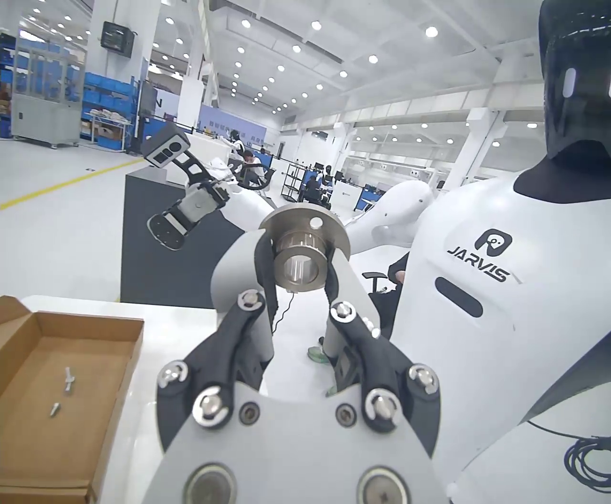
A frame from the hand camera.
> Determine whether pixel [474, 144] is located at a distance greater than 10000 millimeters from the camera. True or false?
False
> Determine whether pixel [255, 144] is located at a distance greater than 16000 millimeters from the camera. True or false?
False
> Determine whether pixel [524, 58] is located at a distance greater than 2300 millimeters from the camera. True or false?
True
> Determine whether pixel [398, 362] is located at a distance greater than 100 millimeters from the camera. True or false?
False
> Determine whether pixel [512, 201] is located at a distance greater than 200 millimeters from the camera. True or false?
True
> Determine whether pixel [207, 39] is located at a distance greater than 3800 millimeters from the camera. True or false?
True
